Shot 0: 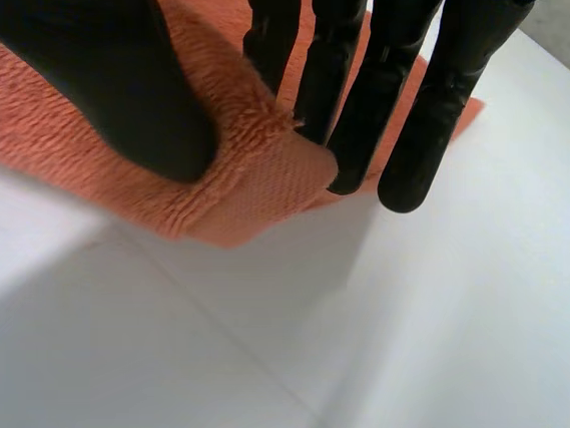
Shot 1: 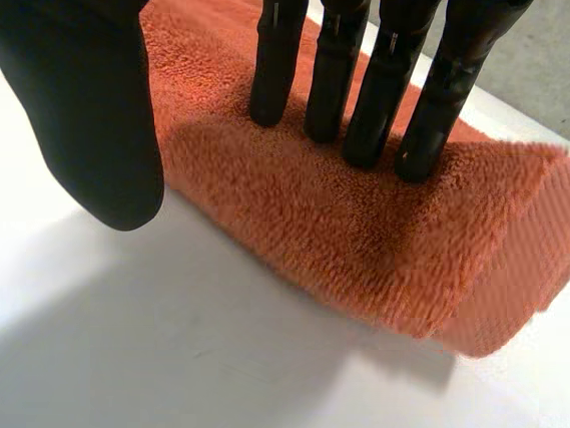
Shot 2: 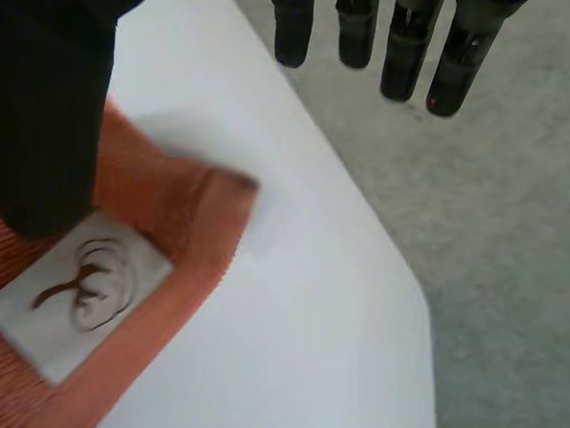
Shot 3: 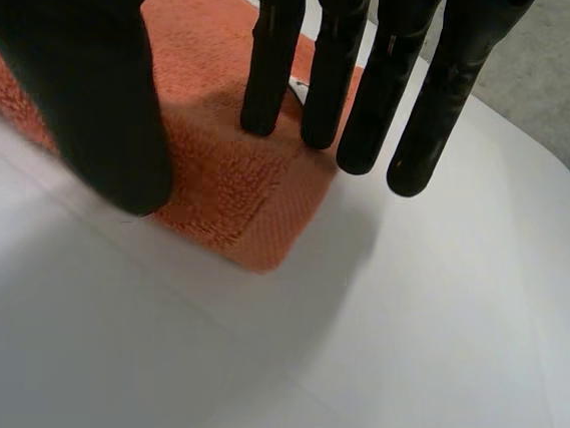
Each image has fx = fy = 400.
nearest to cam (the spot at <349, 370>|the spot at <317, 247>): The spot at <349, 370>
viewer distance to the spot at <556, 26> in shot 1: 50.8 cm
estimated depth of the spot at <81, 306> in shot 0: 12.5 cm
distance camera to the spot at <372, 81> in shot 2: 47.8 cm
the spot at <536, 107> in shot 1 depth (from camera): 55.4 cm
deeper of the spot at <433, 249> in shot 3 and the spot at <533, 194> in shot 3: The spot at <533, 194> in shot 3
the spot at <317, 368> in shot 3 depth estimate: 12.0 cm
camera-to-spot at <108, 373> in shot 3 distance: 9.2 cm
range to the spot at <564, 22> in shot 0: 46.5 cm
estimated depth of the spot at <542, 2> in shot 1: 50.6 cm
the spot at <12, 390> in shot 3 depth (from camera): 8.2 cm
